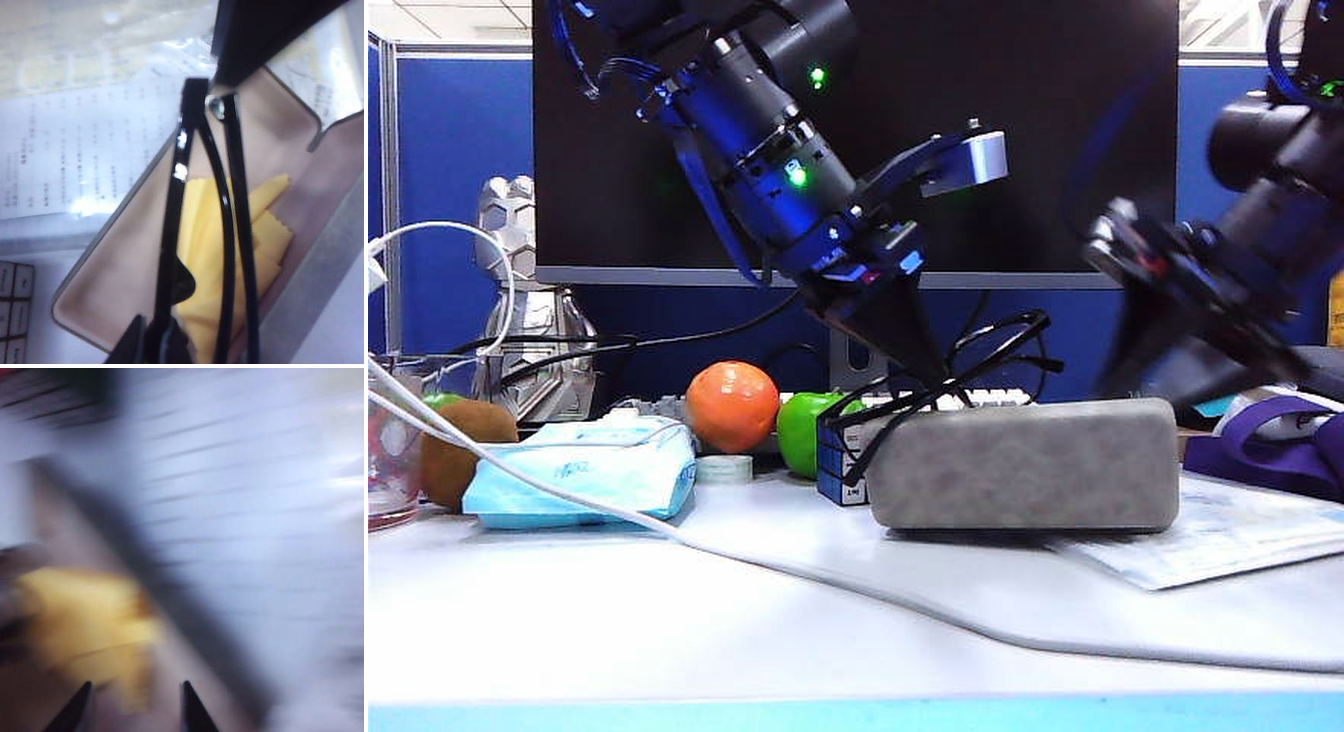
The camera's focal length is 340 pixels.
Estimate the true distance between the spot at pixel <240, 437> and the yellow cloth seen at <90, 626>. Answer in cm.
roughly 11.1 cm
Estimate depth: the yellow cloth seen at <90, 626>. Answer in cm.
roughly 16.5 cm
Which is nearer in depth, the spot at pixel <108, 492> or the spot at pixel <173, 547>?
the spot at pixel <173, 547>
Compute the depth of the spot at pixel <227, 653> in camera coordinates. Answer in cm.
roughly 15.2 cm
I'd like the distance from the camera to the spot at pixel <349, 497>. Answer in cm.
roughly 12.7 cm
Work out whether the spot at pixel <240, 437> or the spot at pixel <363, 636> is the more distant one.
the spot at pixel <240, 437>
please estimate depth for the spot at pixel <4, 542>
Answer in cm.
roughly 24.9 cm
Estimate the distance that separates the spot at pixel <227, 653> and the spot at pixel <4, 542>. Answer in cm.
roughly 18.6 cm
